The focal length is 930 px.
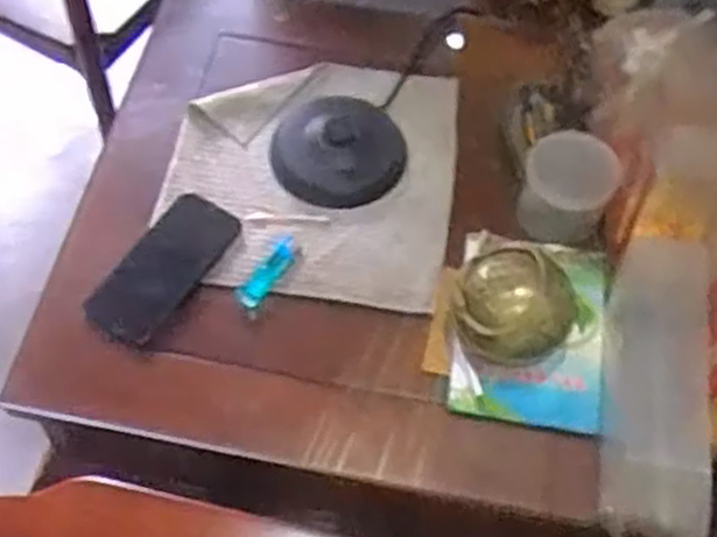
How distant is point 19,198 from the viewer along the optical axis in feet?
5.63

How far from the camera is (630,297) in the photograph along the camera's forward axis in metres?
0.83

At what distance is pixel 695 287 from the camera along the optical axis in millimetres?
770

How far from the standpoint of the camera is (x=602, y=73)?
34.92 inches

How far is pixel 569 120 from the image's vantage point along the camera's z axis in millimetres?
918

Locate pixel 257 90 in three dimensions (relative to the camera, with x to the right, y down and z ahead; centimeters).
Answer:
(-10.9, -19.1, 99.0)

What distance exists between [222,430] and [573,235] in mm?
368

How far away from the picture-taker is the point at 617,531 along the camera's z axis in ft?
2.43

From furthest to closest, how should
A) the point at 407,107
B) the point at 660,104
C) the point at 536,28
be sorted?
the point at 536,28 > the point at 407,107 > the point at 660,104

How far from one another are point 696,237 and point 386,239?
271 mm

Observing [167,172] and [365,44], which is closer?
[167,172]

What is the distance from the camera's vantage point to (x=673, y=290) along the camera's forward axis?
796 mm

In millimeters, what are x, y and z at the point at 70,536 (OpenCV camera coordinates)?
(-219, 204, 706)

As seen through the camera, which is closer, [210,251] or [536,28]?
[210,251]

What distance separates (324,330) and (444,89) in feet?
0.97

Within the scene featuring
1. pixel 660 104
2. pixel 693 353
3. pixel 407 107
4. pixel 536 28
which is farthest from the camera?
pixel 536 28

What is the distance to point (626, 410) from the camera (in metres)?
0.79

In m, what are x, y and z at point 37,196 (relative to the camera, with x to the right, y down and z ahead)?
(-0.589, -0.133, 1.679)

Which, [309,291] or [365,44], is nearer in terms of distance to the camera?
[309,291]

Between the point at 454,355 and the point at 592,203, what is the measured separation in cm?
18.6

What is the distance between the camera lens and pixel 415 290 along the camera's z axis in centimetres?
86.1

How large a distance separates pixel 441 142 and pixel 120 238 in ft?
1.11

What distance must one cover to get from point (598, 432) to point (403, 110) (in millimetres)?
375
